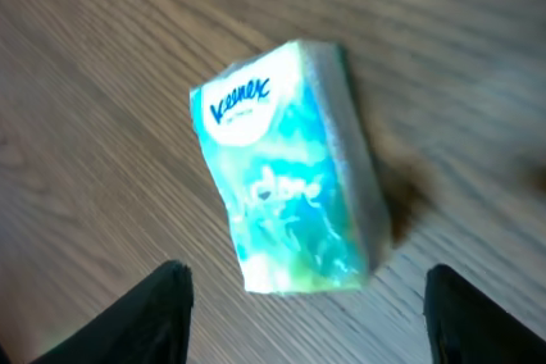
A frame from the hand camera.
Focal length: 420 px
Q: in the tool frame, how should the end effector translate to align with the teal packet near 277,127? Round it.
Answer: left by 1 centimetre, up by 2 centimetres
If the end effector travels 8 centimetres straight along where it's pointed, does it stop short of the teal packet near 277,127?
Answer: no
